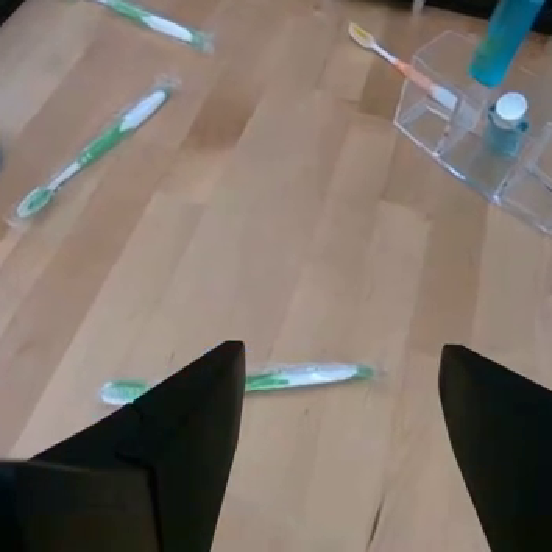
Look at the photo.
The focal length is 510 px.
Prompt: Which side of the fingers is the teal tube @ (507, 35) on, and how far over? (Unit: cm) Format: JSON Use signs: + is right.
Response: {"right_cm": 13.6}

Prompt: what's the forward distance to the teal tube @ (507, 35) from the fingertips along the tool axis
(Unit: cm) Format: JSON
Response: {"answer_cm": 28.3}

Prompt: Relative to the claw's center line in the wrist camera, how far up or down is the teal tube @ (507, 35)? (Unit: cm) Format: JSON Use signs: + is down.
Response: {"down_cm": -9.4}

